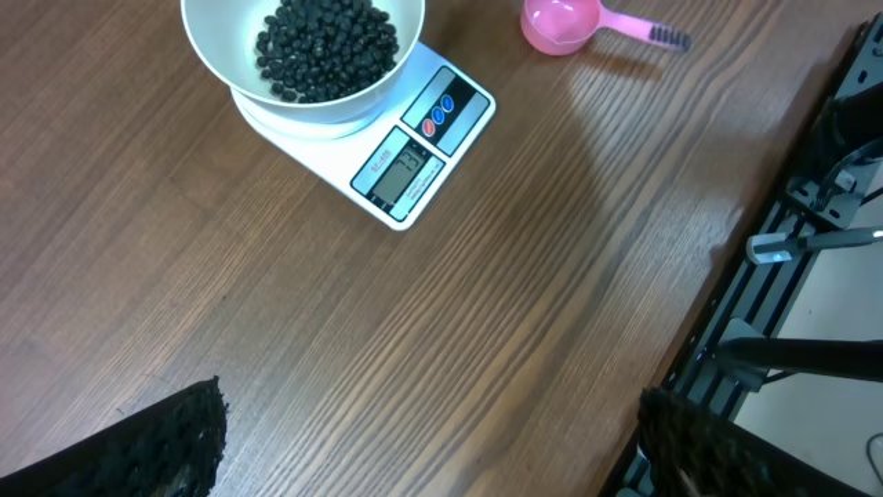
How far must I translate sideways so my jaws align with the bowl at [222, 21] in cm? A rough figure will do. Digits only. Use signs: + is right. -17
Tell me whether the jaws would still fall short of the bowl at [222, 21] once pushed 10 cm along their axis. Return a boolean. true
Is the pink scoop at [559, 21] leftwards compared to the claw? Return a boolean. false
Is the gripper to the left of the scale at [388, 153] in the image? Return a boolean. false
To aim straight at the bowl at [222, 21], how far up or down in the end effector's frame should the gripper travel in cm? A rough figure will do. Digits only. Use signs: + is down. -8
remaining end effector advance to the scale at [388, 153] in cm? A rough figure will do. Digits only. 31
In the wrist image, what vertical offset does the pink scoop at [559, 21] have from the end effector's pointing axis in cm? A rough figure will do. Digits only. Positive means down. -8
